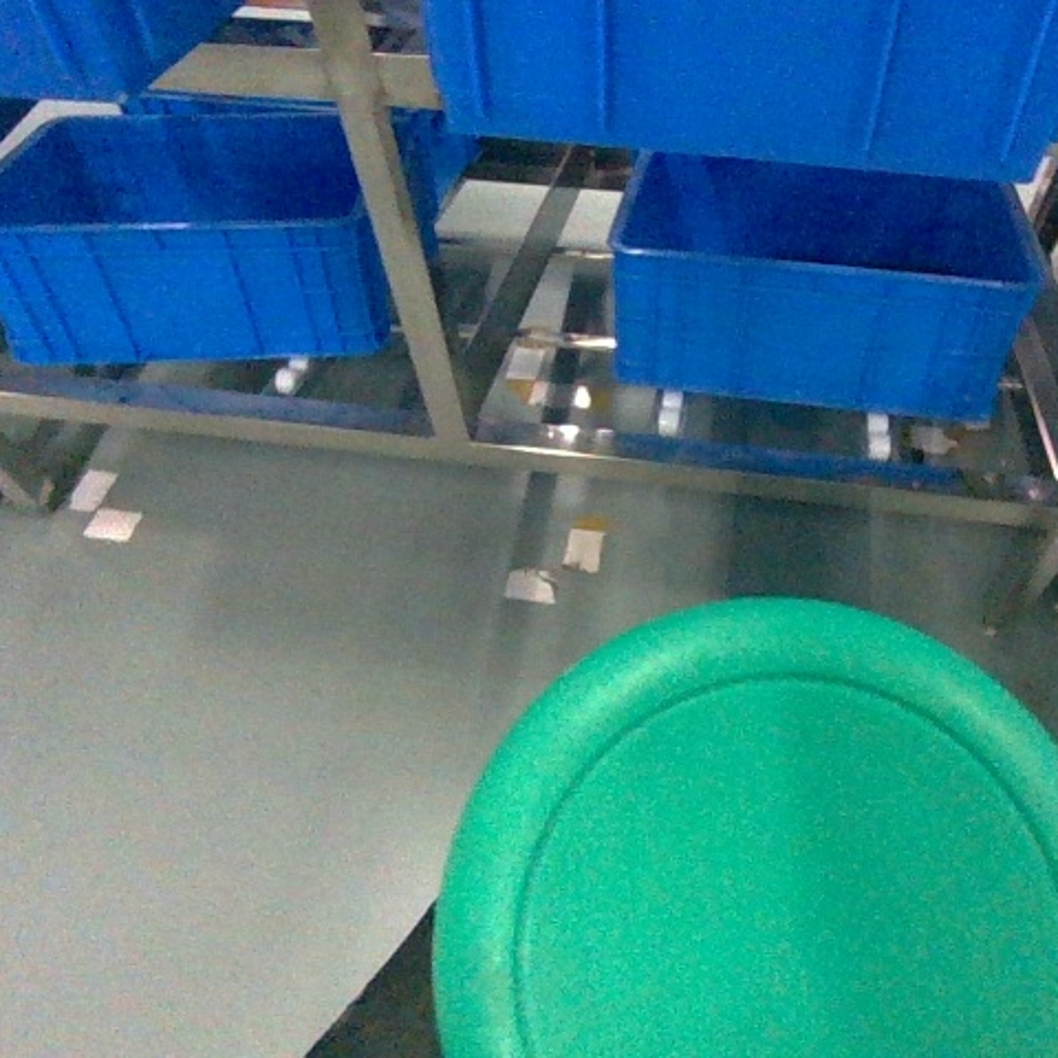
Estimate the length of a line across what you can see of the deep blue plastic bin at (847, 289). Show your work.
Actual span ≈ 41.0 cm
Opposite edges: (616, 269), (1029, 306)
Span in pixels = sqrt((1029 - 616)^2 + (306 - 269)^2) = 415 px
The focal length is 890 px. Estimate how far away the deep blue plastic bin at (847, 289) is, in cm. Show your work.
Distance from the camera = focal length * actual span / span in pixels = 890 * 41.0 / 415 = 87.9 cm
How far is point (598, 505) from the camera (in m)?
1.248
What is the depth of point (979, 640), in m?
1.115
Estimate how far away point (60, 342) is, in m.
0.989
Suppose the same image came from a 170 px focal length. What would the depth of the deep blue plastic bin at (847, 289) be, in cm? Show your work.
Distance from the camera = focal length * actual span / span in pixels = 170 * 41.0 / 415 = 16.8 cm
